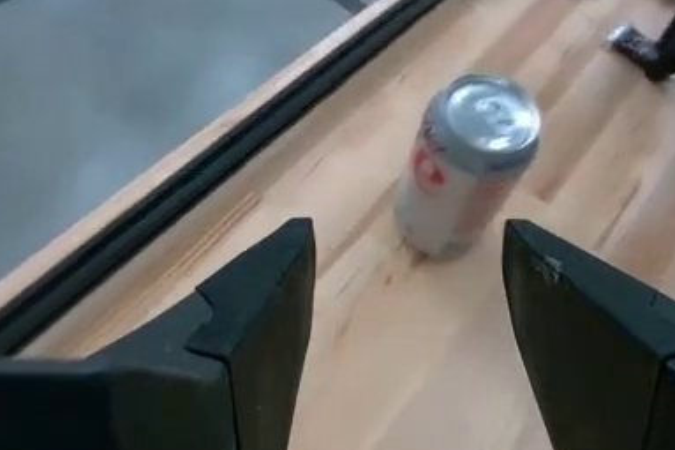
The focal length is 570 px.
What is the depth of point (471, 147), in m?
0.30
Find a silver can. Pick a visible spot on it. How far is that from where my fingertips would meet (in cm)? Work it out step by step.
Where the fingertips would meet: at (416, 249), depth ≈ 11.0 cm
Silver can: at (462, 166), depth ≈ 30.3 cm
Forward = object depth - fingertip depth = 30.3 - 11.0 = 19.3 cm
Right of the fingertips ≈ 4.2 cm
Down from the fingertips ≈ -1.0 cm
Total distance = √(forward² + right² + down²) = √(19.3² + 4.2² + (-1.0)²) = 19.8 cm
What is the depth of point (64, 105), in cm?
144.2
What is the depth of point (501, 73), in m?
0.50
